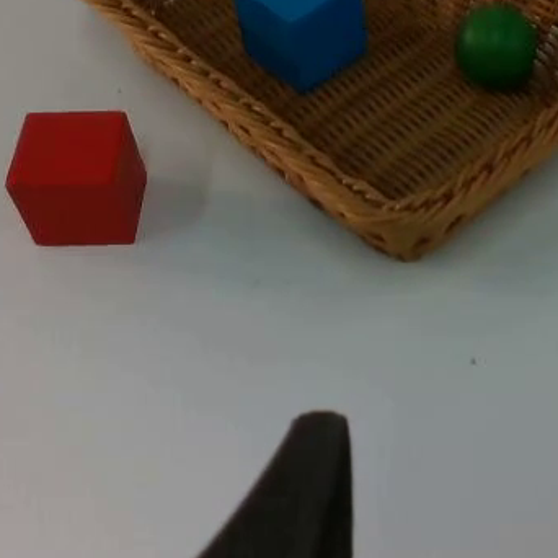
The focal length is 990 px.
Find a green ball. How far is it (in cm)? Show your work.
Pixel: (498, 36)
Endpoints: (496, 5), (496, 88)
Apparent size = 88 - 5 = 83 px
Real size ≈ 4.3 cm
Distance from the camera = focal length * real size / apparent size = 990 * 4.3 / 83 = 51.3 cm
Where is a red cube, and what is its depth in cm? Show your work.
Pixel: (77, 177)
Endpoints: (74, 113), (78, 244)
Apparent size = sqrt((78 - 74)^2 + (244 - 113)^2) = 131 px
Real size ≈ 6.4 cm
Distance from the camera = focal length * real size / apparent size = 990 * 6.4 / 131 = 48.4 cm
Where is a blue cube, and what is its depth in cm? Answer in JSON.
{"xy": [299, 0], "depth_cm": 50.9}
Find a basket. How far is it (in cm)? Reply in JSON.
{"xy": [397, 147], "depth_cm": 50.9}
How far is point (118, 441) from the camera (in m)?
0.428
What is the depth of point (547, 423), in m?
0.425
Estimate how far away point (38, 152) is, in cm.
46.5
